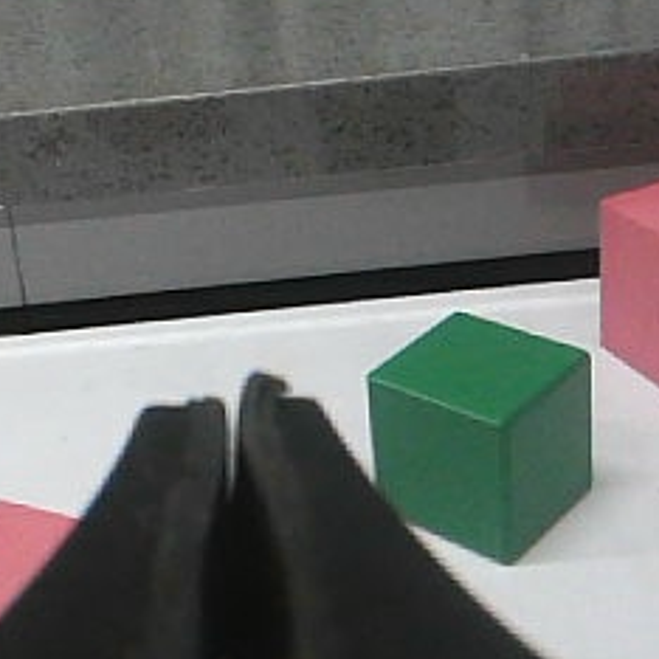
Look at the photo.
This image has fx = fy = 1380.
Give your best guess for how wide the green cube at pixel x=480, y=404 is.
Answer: approximately 6.5 cm
